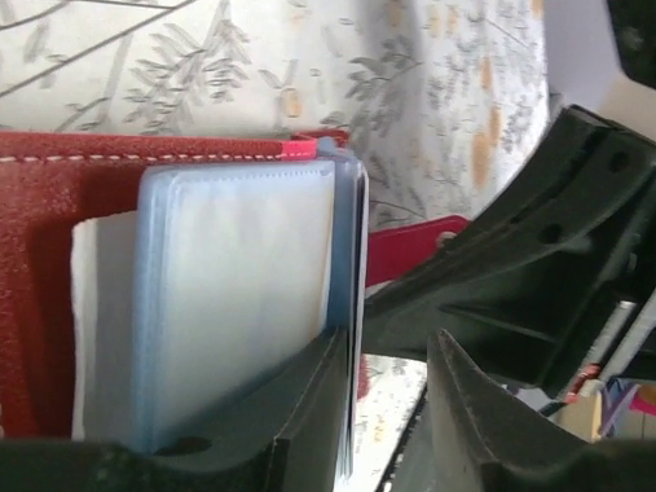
Where along the depth axis is the surface at 106,40, counting from the camera? Give it in cm. No need to be exact. Digits only. 12
Where along the depth axis is the surface at 95,390, counting from the camera? Give it in cm. No need to be exact. Digits only. 10
Where along the depth axis is the surface at 23,61, counting from the camera? Give it in cm. No need to be exact. Digits only. 11
Where along the depth axis is the surface at 229,266, counting from the camera? Give it in cm. No need to be exact. Digits only. 11
Where along the depth axis is the surface at 502,78, counting from the camera? Give it in cm. No need to be exact. Digits only. 39
Where along the depth axis is the surface at 648,51, counting from the camera? Give it in cm. No need to be exact. Digits only. 19
Find the distance between the surface at 49,80 and the camera. Give it in cm. No need to be exact. Digits only. 11
Distance between the surface at 49,80 and the surface at 229,266 please
Give it in cm. No need to be exact. Digits only. 5
